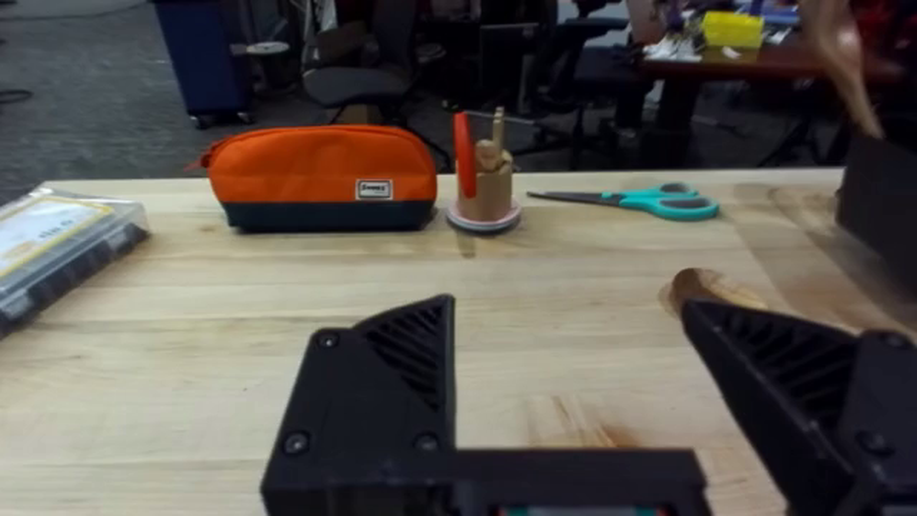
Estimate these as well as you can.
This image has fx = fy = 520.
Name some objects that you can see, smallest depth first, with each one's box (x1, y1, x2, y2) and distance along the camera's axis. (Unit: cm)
black box: [837, 136, 917, 291], 44.1 cm
clear plastic case: [0, 188, 149, 338], 47.8 cm
orange pencil case: [201, 125, 437, 231], 53.2 cm
wooden cup: [458, 140, 513, 222], 54.1 cm
white coaster: [446, 198, 522, 235], 55.6 cm
teal scissors: [527, 182, 719, 221], 58.7 cm
yellow box: [702, 11, 764, 49], 152.6 cm
black office chair: [513, 0, 652, 169], 204.0 cm
black office chair: [304, 0, 451, 169], 243.4 cm
blue bin: [153, 0, 252, 129], 293.3 cm

